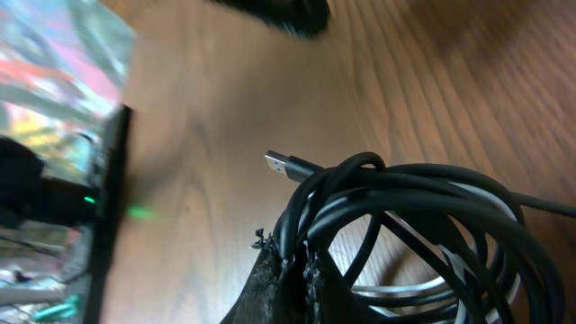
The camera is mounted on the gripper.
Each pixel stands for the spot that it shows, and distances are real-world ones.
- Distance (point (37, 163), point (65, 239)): 11.5 centimeters
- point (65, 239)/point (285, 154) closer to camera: point (285, 154)
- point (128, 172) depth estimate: 46.3 centimeters
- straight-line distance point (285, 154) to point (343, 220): 18.2 centimeters
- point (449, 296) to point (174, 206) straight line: 29.7 centimeters
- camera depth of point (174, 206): 35.2 centimeters
